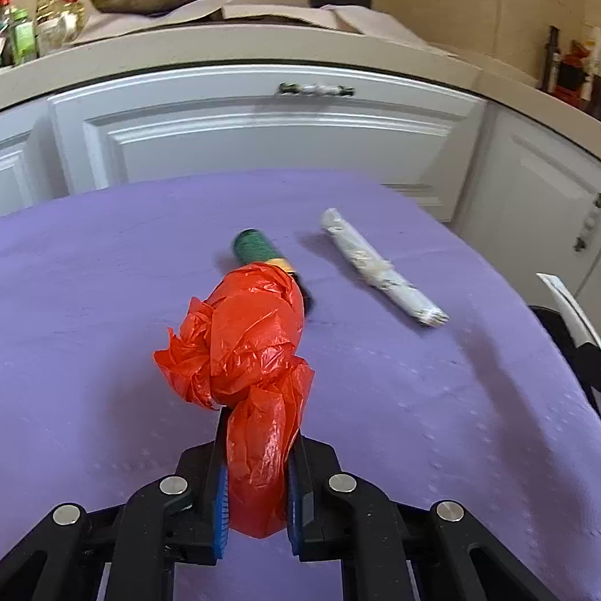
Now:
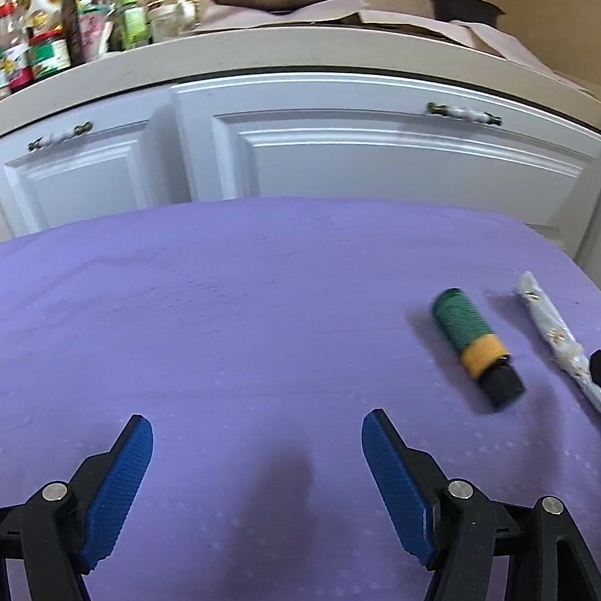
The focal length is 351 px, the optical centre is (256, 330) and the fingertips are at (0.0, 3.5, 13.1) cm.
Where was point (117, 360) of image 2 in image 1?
out of view
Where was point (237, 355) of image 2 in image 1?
[85, 305]
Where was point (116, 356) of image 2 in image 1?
out of view
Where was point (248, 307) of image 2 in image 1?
[95, 270]
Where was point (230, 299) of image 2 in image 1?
[86, 267]
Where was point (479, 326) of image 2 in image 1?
[268, 254]
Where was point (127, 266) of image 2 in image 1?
[7, 256]
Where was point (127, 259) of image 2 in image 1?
[7, 250]
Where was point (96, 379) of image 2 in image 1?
out of view
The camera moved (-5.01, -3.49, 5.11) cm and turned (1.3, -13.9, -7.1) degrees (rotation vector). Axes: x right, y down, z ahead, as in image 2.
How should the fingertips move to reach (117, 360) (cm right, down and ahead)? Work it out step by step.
Match in image 1: out of view, so can't triangulate
Estimated depth ~ 18.5 cm
Right of the camera ~ -7.8 cm
Down from the camera ~ 1.7 cm
From the fingertips = (right, down, depth) - fingertips = (-7.8, 1.7, 18.5) - (0.0, 3.5, 13.1) = (-7.8, -1.8, 5.4) cm
Would the fingertips close on that exact spot? no
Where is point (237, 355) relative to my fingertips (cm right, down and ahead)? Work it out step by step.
Match in image 1: (85, 305)
Lens distortion: too large to triangulate
Estimated depth ~ 18.2 cm
Right of the camera = (x - centre x) * depth / focal length = (237 - 256) * 18.2 / 351 = -1.0 cm
Down from the camera = (y - centre y) * depth / focal length = (355 - 330) * 18.2 / 351 = 1.3 cm
From the fingertips = (right, down, depth) - fingertips = (-1.0, 1.3, 18.2) - (0.0, 3.5, 13.1) = (-1.0, -2.2, 5.1) cm
Would the fingertips close on that exact spot? no
